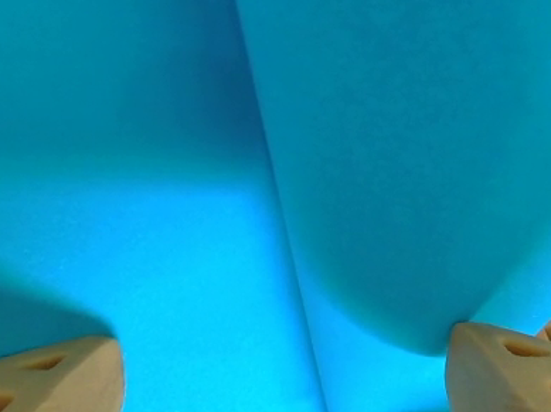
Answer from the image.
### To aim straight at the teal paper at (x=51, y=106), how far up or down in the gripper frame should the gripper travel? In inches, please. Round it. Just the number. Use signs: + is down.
-2

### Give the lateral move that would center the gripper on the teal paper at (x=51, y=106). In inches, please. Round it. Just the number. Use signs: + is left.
1

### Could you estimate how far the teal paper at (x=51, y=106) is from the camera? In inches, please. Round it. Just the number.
3

